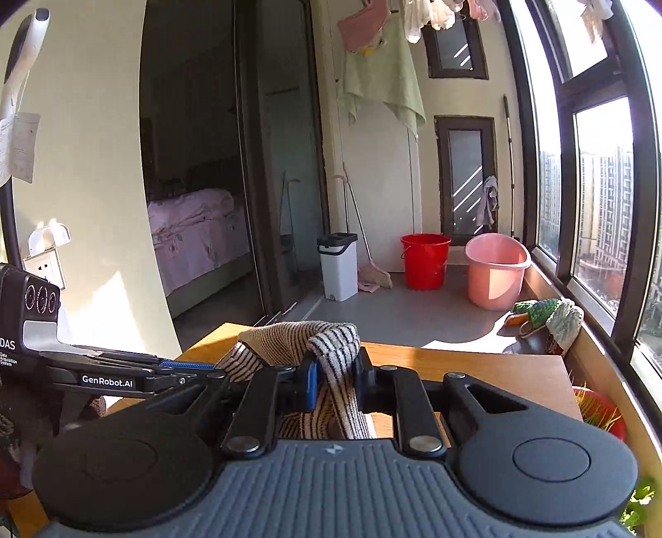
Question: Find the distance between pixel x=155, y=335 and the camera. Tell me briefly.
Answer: That's 0.77 metres.

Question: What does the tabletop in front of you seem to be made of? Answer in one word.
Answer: Wood

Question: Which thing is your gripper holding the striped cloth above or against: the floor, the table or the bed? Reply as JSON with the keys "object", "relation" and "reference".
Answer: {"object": "striped cloth", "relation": "on", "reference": "table"}

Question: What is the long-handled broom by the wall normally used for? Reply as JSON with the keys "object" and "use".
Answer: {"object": "broom", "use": "sweeping the floor"}

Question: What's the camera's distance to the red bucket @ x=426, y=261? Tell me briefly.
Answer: Somewhere near 1.90 metres.

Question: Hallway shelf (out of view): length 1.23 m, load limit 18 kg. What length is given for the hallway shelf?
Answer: 1.23 m

